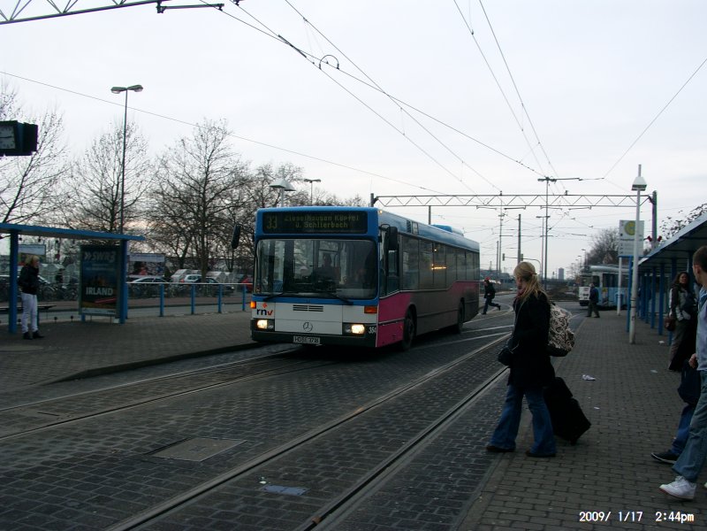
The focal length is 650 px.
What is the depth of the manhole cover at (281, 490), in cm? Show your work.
Endpoints: (262, 488), (305, 492)
Physical span ~ 33.7 cm
Apparent span = sqrt((305 - 262)**2 + (492 - 488)**2) = 43 px
Depth = focal length * physical span / apparent span = 650 * 33.7 / 43 = 509.4 cm
